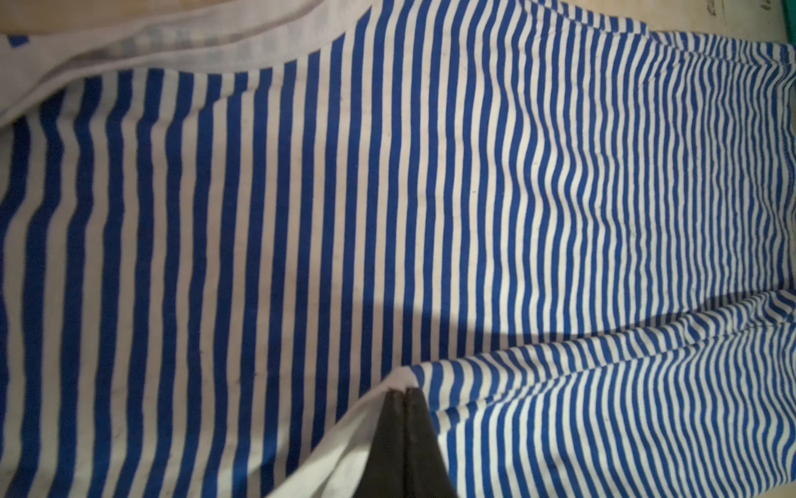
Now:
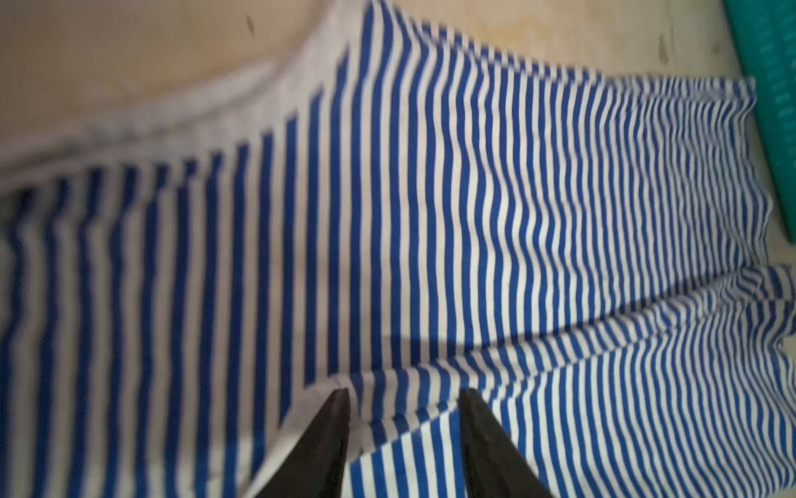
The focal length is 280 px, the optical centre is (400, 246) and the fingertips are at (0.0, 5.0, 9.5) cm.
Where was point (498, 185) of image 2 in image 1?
[534, 129]
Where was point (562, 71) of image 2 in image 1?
[606, 19]
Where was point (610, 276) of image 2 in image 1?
[638, 232]
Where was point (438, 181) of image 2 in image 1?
[476, 119]
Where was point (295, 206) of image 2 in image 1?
[338, 131]
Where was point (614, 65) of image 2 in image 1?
[659, 17]
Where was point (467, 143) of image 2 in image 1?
[506, 84]
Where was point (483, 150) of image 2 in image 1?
[521, 93]
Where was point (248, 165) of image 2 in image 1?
[296, 85]
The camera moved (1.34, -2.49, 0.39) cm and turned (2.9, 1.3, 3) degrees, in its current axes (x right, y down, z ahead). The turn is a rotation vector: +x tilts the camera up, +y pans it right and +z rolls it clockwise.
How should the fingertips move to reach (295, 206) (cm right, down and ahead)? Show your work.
Match in image 1: (338, 131)
Lens distortion: small, but non-square pixels can throw off triangulation
Estimated depth ≈ 12.4 cm
Right of the camera = (x - centre x) · depth / focal length = (295 - 400) · 12.4 / 280 = -4.7 cm
Down from the camera = (y - centre y) · depth / focal length = (206 - 246) · 12.4 / 280 = -1.8 cm
Offset = (right, down, depth) - fingertips = (-4.7, -1.8, 12.4) - (0.0, 5.0, 9.5) = (-4.7, -6.8, 2.9) cm
Between the fingers? no
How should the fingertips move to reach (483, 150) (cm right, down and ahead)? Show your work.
Match in image 1: (521, 93)
Lens distortion: small
Without the rotation = (521, 93) rotated by (-2.9, -1.3, -3) degrees = (503, 107)
Parallax in y = 107 - 150 = -43 px
Pixels from centre = 107 - 246 = -139 px
Depth = (focal length · move down - pixels from centre · move ahead) / parallax = (280 · (-2.49) - (-139) · 0.39) / (-43) = (-697.2 - (-54.21)) / (-43) = -642.99 / (-43) = 15.0 cm
Right of the camera ≈ 4.5 cm
Down from the camera ≈ -4.8 cm
Offset = (right, down, depth) - fingertips = (4.5, -4.8, 15.0) - (0.0, 5.0, 9.5) = (4.5, -9.8, 5.5) cm
Between the fingers? no
